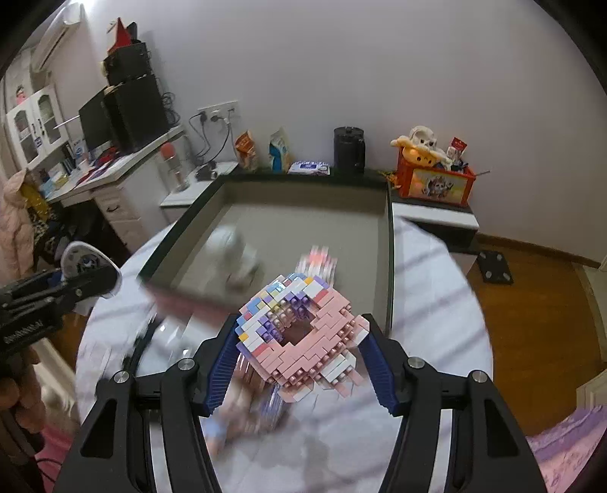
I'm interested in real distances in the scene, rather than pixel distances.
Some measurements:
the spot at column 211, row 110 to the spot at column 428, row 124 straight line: 42 inches
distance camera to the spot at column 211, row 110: 38 inches
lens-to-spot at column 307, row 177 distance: 13 inches
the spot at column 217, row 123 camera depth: 40 inches
